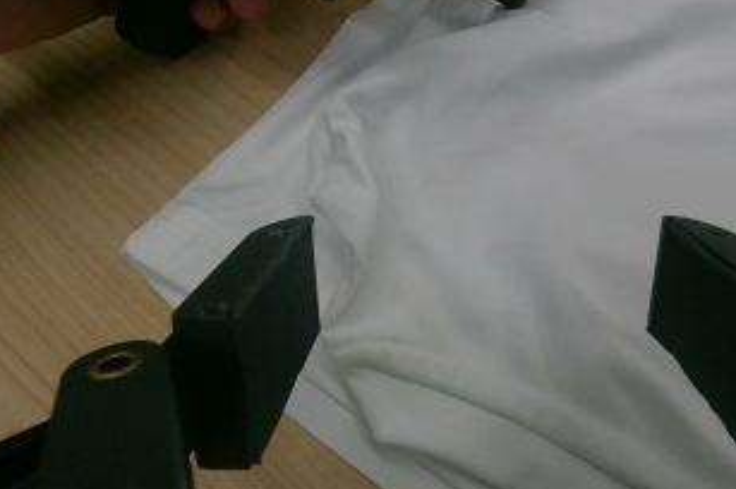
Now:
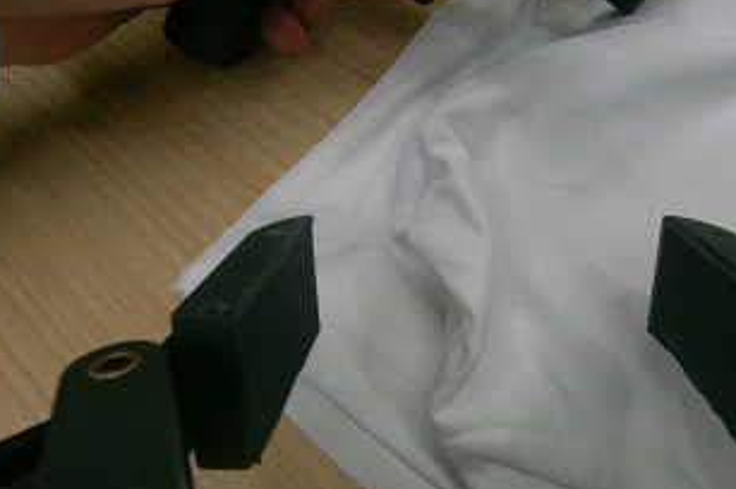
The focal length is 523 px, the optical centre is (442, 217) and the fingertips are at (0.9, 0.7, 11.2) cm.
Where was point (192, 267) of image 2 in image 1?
[137, 233]
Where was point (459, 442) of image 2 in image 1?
[342, 353]
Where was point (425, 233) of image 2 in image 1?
[329, 196]
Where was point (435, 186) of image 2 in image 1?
[338, 157]
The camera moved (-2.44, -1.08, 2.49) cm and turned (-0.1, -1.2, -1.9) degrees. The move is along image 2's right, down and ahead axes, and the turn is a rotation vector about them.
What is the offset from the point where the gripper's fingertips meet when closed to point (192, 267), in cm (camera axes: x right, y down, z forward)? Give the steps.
In image 1: (137, 233)
Lens distortion: small
With the camera's turn undone = (137, 233) rotated by (0.1, 1.2, 1.9) degrees = (151, 222)
Parallax in y = 222 - 267 = -45 px
Pixels from centre = 222 - 217 = 5 px
Depth = (focal length × move down - pixels from centre × move ahead) / parallax = (523 × (-1.08) - 5 × 2.49) / (-45) = (-564.84 - 12.45) / (-45) = -577.29 / (-45) = 12.8 cm
Right of the camera = (x - centre x) × depth / focal length = (192 - 442) × 12.8 / 523 = -6.1 cm
Down from the camera = (y - centre y) × depth / focal length = (267 - 217) × 12.8 / 523 = 1.2 cm
From the fingertips = (right, down, depth) - fingertips = (-6.1, 1.2, 12.8) - (0.9, 0.7, 11.2) = (-7.0, 0.5, 1.6) cm
If I closed now, would that point be between the fingertips? no
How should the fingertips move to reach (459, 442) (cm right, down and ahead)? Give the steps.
In image 1: (342, 353)
Lens distortion: small
With the camera's turn undone = (342, 353) rotated by (0.1, 1.2, 1.9) degrees = (349, 348)
Parallax in x = 349 - 459 = -110 px
Pixels from centre = 349 - 442 = -93 px
Depth = (focal length × move right - pixels from centre × move ahead) / parallax = (523 × (-2.44) - (-93) × 2.49) / (-110) = (-1276.12 - (-231.57)) / (-110) = -1044.55 / (-110) = 9.5 cm
Right of the camera = (x - centre x) × depth / focal length = (459 - 442) × 9.5 / 523 = 0.3 cm
Down from the camera = (y - centre y) × depth / focal length = (442 - 217) × 9.5 / 523 = 4.1 cm
From the fingertips = (right, down, depth) - fingertips = (0.3, 4.1, 9.5) - (0.9, 0.7, 11.2) = (-0.6, 3.4, -1.7) cm
If I closed now, would that point be between the fingertips? no
